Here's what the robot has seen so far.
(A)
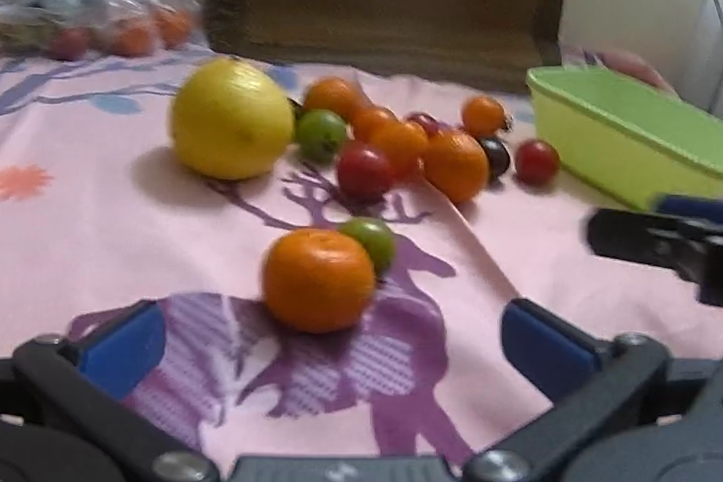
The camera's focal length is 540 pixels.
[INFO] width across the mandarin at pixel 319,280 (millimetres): 40
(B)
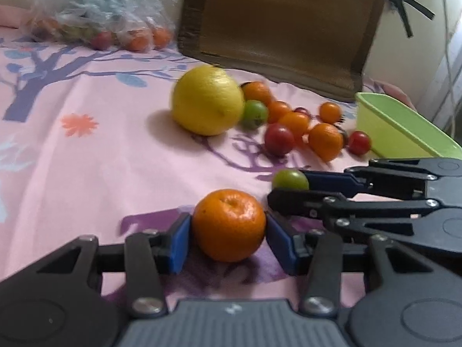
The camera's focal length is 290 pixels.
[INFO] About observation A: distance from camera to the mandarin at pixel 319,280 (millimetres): 176
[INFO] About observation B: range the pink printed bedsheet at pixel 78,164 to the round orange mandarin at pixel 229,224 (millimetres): 114
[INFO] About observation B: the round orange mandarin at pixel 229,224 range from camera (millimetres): 128
